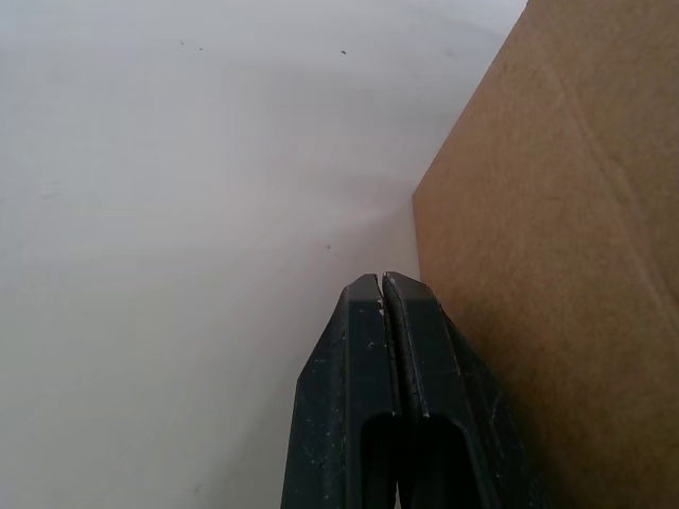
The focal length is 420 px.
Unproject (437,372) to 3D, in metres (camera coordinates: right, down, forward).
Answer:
(0.014, 0.018, 0.061)

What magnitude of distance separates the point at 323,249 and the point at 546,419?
7.2 centimetres

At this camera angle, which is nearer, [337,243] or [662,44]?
[662,44]

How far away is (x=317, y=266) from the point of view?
11.7cm

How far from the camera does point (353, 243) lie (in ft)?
0.408

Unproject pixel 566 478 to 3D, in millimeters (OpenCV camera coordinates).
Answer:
(33, 34, 61)

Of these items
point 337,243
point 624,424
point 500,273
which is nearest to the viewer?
point 624,424

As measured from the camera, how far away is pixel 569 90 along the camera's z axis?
0.232 ft

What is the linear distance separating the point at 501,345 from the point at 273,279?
0.060m

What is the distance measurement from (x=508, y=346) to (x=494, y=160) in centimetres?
3.9

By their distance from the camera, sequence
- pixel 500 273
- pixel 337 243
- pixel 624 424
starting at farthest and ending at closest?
pixel 337 243, pixel 500 273, pixel 624 424

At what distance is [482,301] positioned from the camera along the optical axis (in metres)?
0.084

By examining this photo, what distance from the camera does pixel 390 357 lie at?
0.065 m

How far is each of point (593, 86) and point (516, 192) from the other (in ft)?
0.072

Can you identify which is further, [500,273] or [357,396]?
[500,273]

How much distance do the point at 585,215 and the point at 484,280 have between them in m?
0.025

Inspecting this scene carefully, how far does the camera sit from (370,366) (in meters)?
0.062

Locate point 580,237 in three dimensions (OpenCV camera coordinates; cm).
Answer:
(3.7, -0.2, 6.5)

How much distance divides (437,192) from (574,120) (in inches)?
1.90

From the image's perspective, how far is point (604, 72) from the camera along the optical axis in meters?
0.065

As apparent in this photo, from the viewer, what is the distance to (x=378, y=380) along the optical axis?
0.061m

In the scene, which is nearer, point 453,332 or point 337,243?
point 453,332

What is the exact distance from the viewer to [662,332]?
0.171ft
